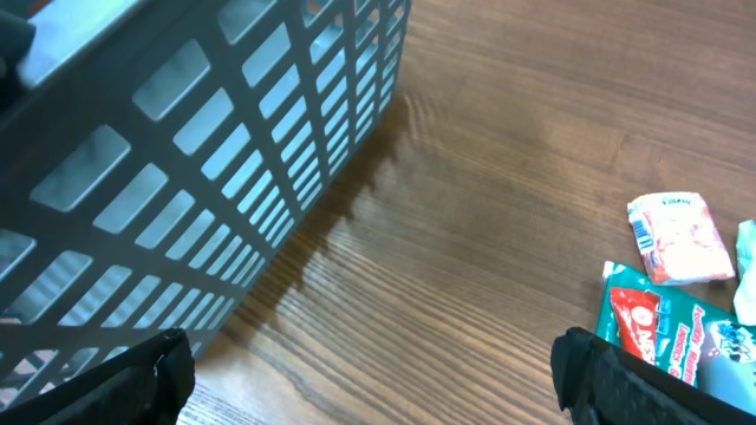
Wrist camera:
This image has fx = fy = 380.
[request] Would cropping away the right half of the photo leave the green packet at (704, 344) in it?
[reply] No.
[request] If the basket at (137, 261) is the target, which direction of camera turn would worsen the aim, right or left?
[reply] Right.
